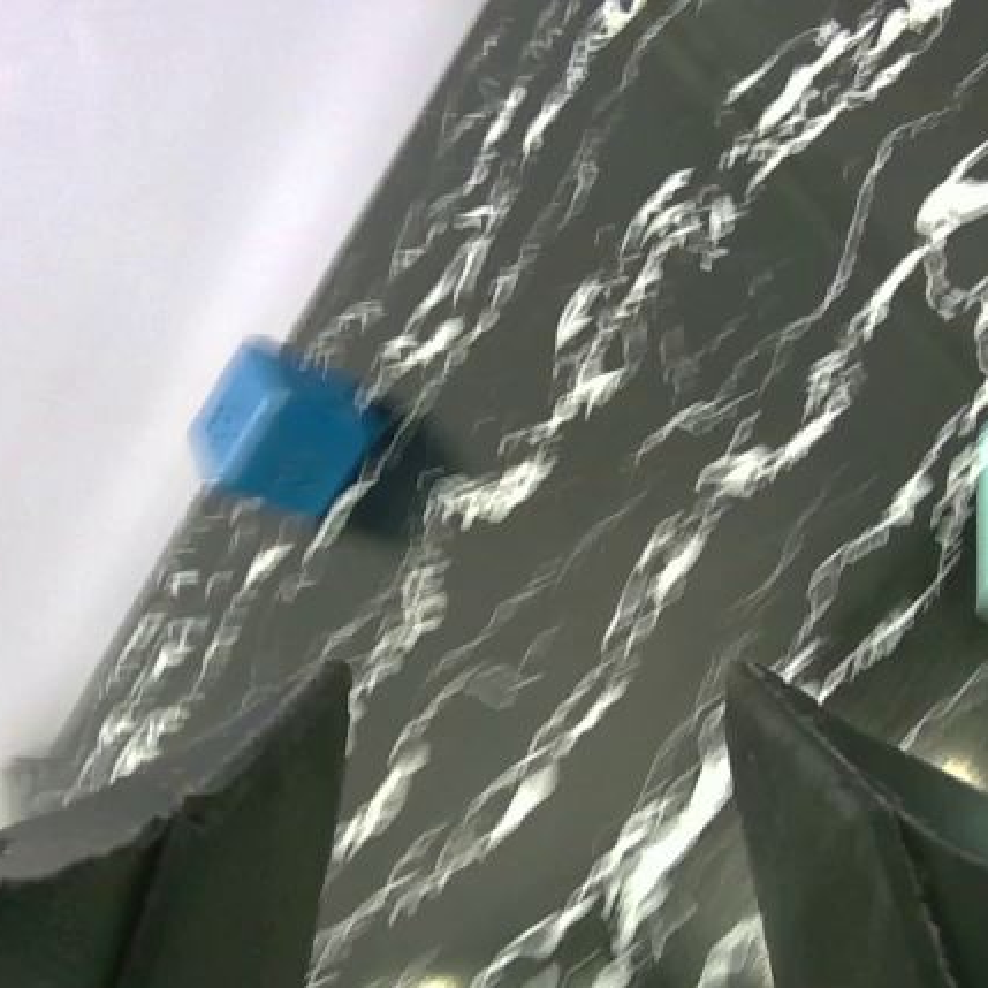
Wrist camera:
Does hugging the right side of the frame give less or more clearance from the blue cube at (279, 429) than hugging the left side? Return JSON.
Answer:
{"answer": "more"}
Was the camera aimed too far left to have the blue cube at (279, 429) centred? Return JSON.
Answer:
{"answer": "no"}
